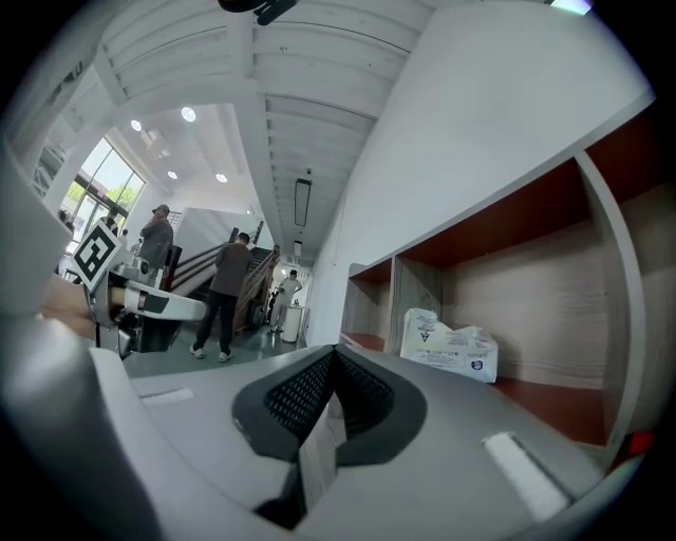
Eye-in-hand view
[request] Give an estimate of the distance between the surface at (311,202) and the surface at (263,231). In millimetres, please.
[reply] I get 4112 mm.
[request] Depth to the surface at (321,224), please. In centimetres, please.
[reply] Roughly 331.5 cm from the viewpoint.
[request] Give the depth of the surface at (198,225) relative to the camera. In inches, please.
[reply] Roughly 100.6 in.
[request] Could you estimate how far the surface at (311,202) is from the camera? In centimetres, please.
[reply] About 265.0 cm.
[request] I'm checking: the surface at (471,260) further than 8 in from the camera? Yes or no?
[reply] yes
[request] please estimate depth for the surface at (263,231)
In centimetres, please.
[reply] About 592.7 cm from the camera.
